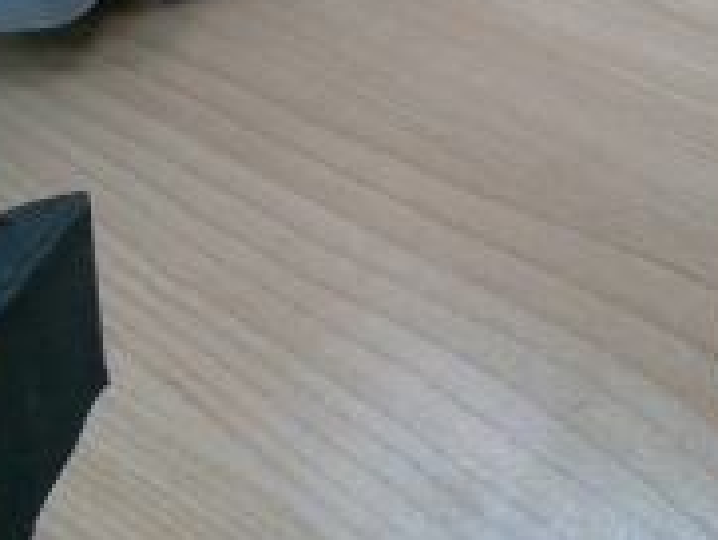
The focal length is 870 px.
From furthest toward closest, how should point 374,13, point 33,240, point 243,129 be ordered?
point 374,13
point 243,129
point 33,240

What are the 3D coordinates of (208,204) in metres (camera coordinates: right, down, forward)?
(-0.037, -0.016, 0.210)

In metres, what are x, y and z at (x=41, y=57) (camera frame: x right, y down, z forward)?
(-0.097, -0.065, 0.255)

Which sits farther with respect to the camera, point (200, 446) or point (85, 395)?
point (200, 446)

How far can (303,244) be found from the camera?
198 millimetres

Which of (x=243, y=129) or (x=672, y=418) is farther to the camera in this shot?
(x=243, y=129)

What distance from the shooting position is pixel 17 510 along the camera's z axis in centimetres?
7.8

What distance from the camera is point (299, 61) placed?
9.32 inches

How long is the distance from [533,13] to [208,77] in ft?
0.303

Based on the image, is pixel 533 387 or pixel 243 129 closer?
pixel 533 387

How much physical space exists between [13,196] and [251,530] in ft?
0.371

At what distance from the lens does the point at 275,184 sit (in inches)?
8.28

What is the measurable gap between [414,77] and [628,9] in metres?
0.061

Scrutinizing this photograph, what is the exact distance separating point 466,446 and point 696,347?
0.160 feet

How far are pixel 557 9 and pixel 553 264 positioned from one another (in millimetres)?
86

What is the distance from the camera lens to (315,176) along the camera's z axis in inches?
8.28

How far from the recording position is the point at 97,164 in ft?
0.733

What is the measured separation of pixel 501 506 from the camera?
0.158 metres

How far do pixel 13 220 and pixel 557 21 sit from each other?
0.178 metres

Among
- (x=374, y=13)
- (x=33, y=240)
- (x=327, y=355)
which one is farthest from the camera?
(x=374, y=13)

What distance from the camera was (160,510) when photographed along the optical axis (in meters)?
0.165

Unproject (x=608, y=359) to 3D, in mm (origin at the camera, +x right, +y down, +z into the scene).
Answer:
(49, 17, 171)

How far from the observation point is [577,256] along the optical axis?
18.6cm
